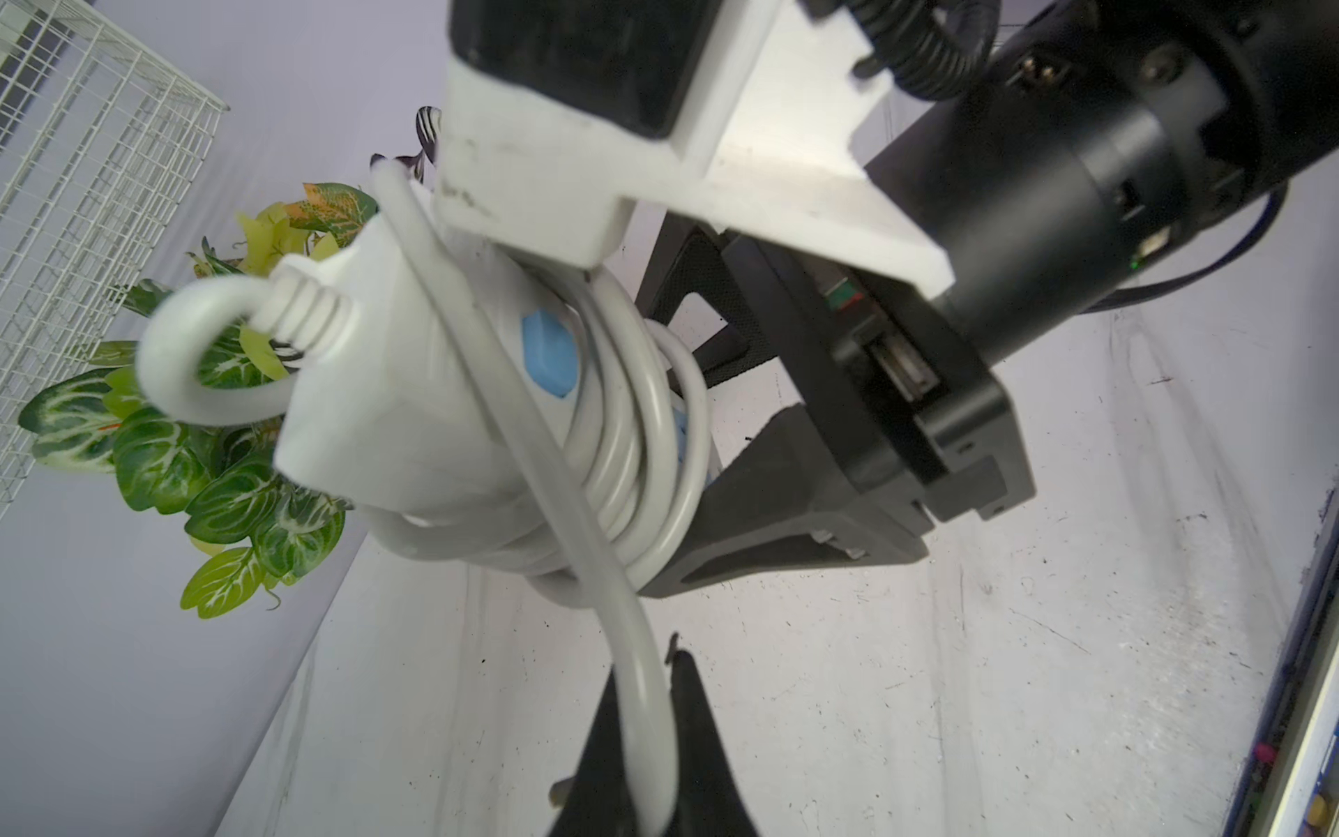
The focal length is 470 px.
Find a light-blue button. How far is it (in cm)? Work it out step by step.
Pixel: (546, 338)
Endpoints: (540, 309), (560, 398)
Apparent span = √((560 − 540)² + (398 − 309)²) = 91 px
Real span ≈ 2.1 cm
Depth = focal length × real span / apparent span = 470 × 2.1 / 91 = 10.8 cm
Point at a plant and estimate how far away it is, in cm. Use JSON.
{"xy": [267, 527], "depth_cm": 29.4}
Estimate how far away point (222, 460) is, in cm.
28.0
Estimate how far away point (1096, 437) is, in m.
0.314
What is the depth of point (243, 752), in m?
0.564
